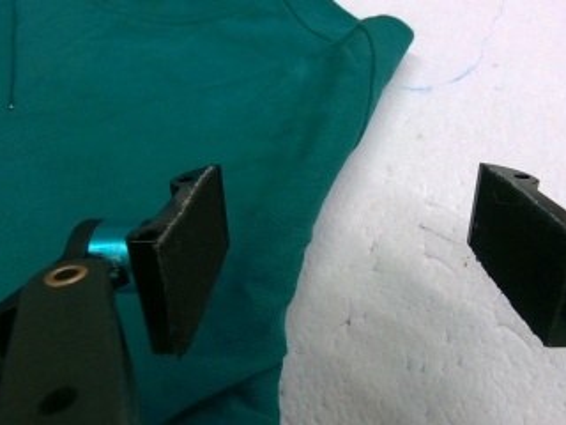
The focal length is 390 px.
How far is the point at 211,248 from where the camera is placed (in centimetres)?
9.6

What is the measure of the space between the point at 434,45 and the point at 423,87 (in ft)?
0.107

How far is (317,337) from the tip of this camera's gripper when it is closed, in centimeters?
3.4

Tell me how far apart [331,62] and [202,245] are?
0.368 ft

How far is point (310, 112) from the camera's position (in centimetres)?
15.7

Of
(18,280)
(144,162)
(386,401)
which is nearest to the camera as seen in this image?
(386,401)

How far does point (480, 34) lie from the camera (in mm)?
188

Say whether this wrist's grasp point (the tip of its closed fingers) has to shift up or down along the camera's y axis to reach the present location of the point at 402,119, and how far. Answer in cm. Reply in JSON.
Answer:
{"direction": "up", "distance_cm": 4.6}

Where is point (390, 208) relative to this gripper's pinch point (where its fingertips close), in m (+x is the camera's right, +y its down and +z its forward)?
(0.021, -0.008, 0.028)

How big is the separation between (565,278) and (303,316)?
0.243ft

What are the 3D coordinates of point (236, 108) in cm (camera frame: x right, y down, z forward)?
(-1.9, -4.4, 16.6)

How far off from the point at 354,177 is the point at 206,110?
69mm

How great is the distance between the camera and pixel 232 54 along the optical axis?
186 mm

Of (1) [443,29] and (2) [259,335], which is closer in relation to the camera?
(2) [259,335]

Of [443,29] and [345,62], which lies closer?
[345,62]

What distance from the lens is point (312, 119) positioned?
0.155 metres

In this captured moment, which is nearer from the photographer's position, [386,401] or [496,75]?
[386,401]

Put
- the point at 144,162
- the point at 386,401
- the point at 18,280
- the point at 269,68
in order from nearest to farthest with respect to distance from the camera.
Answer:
the point at 386,401 → the point at 18,280 → the point at 144,162 → the point at 269,68

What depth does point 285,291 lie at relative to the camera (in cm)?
12.3

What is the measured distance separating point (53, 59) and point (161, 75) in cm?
5.4

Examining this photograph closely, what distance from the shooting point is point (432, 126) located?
0.158 metres

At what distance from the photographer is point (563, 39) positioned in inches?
7.12

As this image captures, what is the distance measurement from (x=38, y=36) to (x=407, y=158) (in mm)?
189

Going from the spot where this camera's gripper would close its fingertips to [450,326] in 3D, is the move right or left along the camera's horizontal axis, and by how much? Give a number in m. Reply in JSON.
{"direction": "right", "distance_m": 0.033}

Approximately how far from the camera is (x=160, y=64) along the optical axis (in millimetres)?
184

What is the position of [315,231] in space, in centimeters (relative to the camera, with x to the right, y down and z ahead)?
(1.2, 0.7, 13.8)

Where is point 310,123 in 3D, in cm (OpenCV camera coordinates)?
(1.1, -3.6, 15.4)
